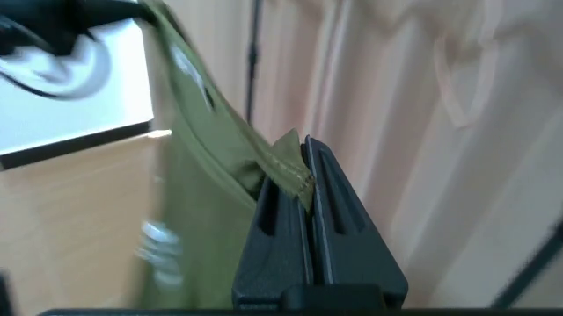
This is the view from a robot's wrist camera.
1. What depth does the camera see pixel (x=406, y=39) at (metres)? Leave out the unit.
0.604
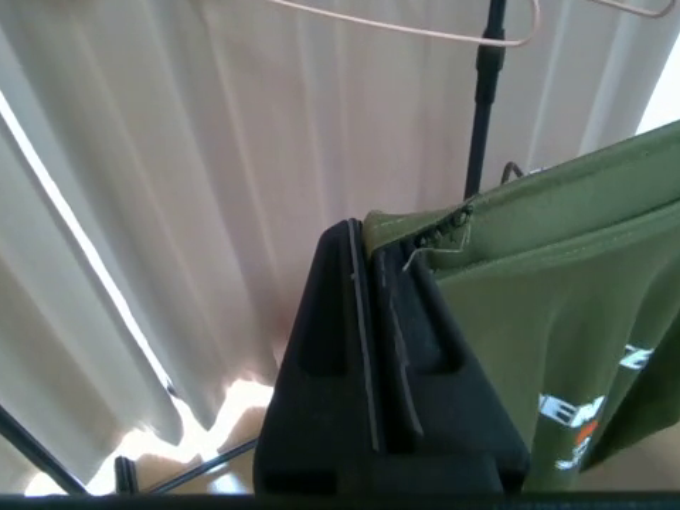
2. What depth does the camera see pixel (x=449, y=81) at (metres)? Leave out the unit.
0.839
